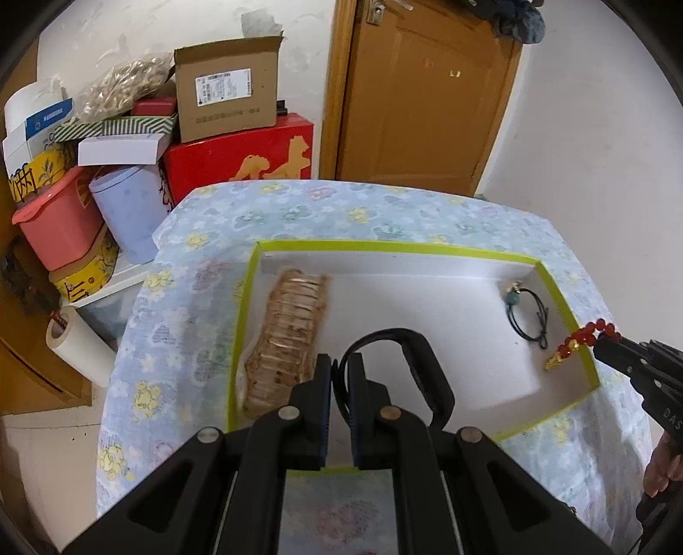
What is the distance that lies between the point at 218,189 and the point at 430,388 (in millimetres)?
318

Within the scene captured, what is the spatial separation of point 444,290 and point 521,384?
10.6 cm

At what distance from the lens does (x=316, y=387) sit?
92mm

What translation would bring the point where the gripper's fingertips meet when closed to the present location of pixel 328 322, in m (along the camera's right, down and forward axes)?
(-0.006, -0.014, 0.053)

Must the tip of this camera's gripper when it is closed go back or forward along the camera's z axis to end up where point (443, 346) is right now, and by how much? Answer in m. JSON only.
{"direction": "forward", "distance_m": 0.049}

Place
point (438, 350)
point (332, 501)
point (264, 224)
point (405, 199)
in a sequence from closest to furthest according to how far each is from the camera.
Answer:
point (332, 501) → point (438, 350) → point (264, 224) → point (405, 199)

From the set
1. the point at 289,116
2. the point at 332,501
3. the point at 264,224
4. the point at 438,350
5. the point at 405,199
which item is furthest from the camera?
the point at 289,116

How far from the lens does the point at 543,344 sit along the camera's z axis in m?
0.185

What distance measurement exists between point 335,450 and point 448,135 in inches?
46.45

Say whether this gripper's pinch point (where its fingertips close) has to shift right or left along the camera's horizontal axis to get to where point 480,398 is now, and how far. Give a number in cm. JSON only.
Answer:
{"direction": "right", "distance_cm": 10.1}

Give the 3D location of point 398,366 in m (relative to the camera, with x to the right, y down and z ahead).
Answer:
(0.040, 0.049, 0.167)

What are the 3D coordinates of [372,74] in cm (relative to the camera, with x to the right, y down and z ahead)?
(10.7, -68.7, 60.6)

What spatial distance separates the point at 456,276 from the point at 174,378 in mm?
244

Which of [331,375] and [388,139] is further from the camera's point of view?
[388,139]

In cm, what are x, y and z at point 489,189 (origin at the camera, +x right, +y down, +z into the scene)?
(86.0, -58.5, 122.6)

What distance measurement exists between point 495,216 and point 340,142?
66.6 centimetres

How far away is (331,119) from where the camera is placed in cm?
71.6

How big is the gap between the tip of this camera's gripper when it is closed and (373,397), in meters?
0.045

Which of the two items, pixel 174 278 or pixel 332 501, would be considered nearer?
pixel 332 501

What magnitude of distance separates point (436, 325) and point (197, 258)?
0.214m

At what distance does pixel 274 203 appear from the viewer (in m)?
0.274

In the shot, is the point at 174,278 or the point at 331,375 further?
the point at 174,278

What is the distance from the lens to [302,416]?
0.075m

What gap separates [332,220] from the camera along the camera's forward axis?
263mm

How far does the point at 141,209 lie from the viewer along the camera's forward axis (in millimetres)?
454

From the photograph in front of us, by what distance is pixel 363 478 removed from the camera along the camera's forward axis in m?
0.120

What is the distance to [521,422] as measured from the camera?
0.141 metres
